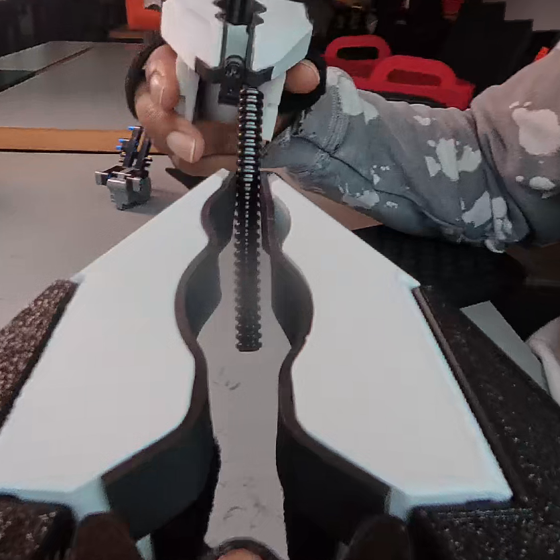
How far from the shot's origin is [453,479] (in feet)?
0.23

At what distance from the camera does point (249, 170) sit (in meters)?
0.15

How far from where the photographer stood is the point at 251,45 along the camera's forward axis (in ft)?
0.62

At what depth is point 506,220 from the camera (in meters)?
0.43

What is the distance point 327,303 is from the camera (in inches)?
3.68

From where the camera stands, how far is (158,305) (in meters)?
0.09

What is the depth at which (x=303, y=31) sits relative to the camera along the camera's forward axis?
0.710 feet

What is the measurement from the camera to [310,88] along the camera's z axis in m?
0.25

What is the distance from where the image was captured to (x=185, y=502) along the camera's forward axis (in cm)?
7.9
